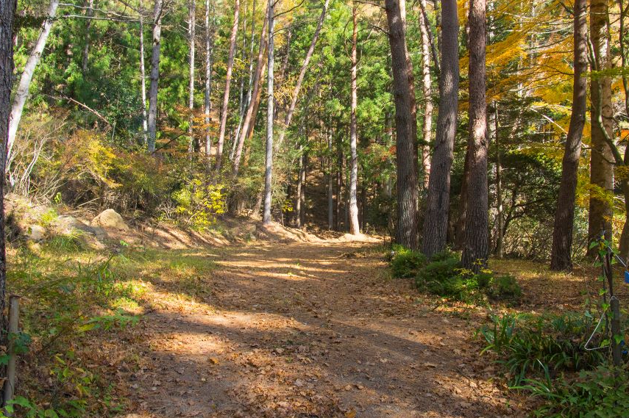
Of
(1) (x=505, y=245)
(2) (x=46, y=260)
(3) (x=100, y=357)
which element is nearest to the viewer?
(3) (x=100, y=357)

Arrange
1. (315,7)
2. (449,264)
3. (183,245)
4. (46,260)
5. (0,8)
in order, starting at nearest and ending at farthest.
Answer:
(0,8), (46,260), (449,264), (183,245), (315,7)

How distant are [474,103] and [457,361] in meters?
5.27

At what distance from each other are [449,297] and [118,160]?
995 cm

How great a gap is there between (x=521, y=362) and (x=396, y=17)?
28.3ft

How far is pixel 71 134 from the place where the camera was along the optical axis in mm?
11956

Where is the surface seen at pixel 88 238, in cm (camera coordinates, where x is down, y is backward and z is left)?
(61, -935, 471)

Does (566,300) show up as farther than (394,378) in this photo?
Yes

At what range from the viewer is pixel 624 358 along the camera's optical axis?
3.66 meters

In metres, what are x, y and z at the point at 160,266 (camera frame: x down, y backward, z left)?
(0.99, -7.77, 2.68)

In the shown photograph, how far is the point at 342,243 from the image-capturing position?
65.4ft

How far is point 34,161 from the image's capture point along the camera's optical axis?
9.52m

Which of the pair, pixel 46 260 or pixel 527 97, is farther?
pixel 527 97

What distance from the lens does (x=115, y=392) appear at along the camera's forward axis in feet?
12.0

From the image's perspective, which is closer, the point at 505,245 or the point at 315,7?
the point at 505,245

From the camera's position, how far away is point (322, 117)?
28.6m

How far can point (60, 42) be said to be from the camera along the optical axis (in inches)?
941

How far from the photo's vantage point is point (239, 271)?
932 cm

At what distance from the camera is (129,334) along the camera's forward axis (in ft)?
15.3

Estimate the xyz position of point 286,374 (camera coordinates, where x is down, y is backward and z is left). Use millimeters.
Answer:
(1564, -4250, 265)

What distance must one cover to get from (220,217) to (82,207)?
7.76 metres

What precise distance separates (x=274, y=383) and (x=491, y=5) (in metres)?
13.2

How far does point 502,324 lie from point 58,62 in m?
27.0
